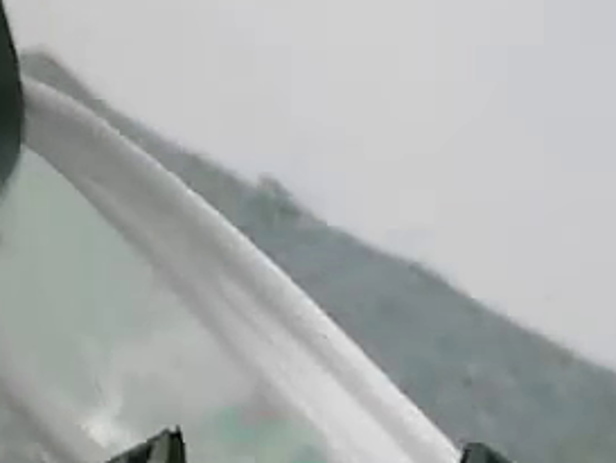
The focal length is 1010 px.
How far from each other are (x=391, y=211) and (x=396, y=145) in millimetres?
33

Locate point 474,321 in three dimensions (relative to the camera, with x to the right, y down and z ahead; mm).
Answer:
(77, 42, 469)

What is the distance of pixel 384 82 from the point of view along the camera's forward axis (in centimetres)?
50.4

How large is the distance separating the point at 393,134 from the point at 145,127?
17.9 cm

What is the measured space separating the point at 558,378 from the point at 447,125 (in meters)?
0.130

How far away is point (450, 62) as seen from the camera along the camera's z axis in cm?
47.8

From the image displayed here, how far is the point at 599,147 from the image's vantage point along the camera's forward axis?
441mm

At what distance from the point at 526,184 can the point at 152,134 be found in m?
0.240

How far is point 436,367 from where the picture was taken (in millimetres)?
433

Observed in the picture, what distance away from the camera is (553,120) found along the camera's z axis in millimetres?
452

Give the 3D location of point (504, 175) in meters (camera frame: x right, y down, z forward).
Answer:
(0.090, -0.026, 0.473)

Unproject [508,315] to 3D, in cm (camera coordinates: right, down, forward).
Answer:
(9.4, 3.9, 47.9)

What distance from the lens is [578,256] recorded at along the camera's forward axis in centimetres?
45.5

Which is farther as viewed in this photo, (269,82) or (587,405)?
(269,82)

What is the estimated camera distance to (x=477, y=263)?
48.8cm

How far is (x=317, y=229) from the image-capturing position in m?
0.519

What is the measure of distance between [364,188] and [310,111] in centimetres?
5.2

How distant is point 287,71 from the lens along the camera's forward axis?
0.541m

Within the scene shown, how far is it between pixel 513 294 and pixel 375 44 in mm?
139
